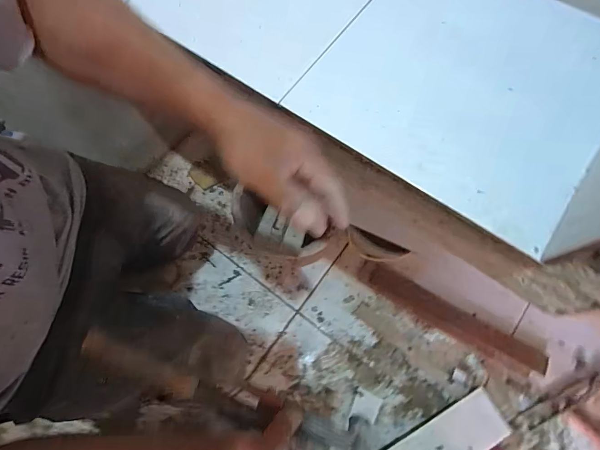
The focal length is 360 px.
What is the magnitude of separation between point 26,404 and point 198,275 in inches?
25.09

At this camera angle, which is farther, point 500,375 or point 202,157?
point 202,157

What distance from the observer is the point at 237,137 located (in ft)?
0.948

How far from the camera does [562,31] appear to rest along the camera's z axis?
0.448m

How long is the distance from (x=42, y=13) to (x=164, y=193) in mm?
460

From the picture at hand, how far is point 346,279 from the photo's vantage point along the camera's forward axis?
1.051 meters

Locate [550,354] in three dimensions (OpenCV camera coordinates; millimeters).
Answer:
(672, 349, 1013)

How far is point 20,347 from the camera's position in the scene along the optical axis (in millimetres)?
337

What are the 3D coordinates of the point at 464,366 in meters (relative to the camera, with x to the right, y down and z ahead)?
(0.431, 0.372, 0.979)

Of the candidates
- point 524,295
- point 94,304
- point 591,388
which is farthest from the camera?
point 591,388

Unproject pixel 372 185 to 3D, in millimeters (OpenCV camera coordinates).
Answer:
(86, -47, 437)

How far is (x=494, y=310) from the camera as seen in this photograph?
1.042 metres

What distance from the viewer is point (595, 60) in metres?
0.433

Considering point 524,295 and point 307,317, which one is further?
point 307,317

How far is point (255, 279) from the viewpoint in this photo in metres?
1.060

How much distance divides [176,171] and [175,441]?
3.085 ft

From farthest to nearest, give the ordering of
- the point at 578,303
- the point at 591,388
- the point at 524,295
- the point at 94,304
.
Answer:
the point at 591,388
the point at 94,304
the point at 524,295
the point at 578,303

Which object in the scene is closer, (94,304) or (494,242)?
(494,242)

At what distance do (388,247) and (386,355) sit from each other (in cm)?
32.0

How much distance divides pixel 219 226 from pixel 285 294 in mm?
290

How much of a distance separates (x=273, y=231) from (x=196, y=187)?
423 mm

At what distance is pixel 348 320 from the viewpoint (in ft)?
3.360

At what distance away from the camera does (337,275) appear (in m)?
1.056
